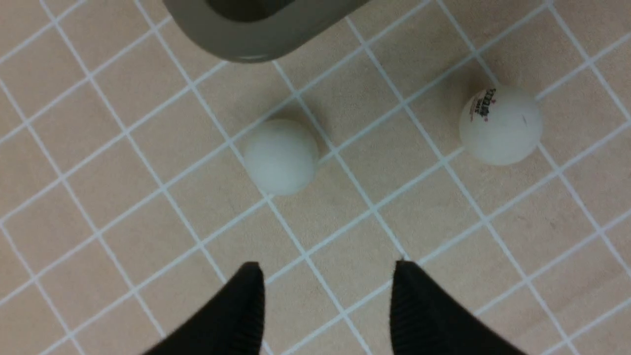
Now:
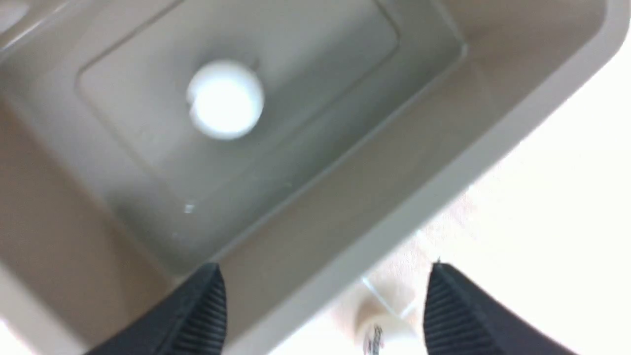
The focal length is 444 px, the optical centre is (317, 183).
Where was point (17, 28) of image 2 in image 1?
out of view
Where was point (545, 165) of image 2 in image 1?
out of view
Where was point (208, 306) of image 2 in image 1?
on the gripper
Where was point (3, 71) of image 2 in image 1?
out of view
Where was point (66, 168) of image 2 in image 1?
out of view
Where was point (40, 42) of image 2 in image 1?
out of view
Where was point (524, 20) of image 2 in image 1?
out of view
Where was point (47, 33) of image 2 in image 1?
out of view
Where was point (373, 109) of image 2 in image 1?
out of view
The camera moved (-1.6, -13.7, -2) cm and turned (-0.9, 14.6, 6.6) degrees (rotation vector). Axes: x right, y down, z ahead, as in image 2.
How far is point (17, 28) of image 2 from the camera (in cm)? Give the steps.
In image 1: out of view, so can't triangulate
Depth by eye ~ 23.5 cm
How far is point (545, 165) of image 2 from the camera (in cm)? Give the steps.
In image 1: out of view, so can't triangulate
Depth by eye ~ 30.2 cm
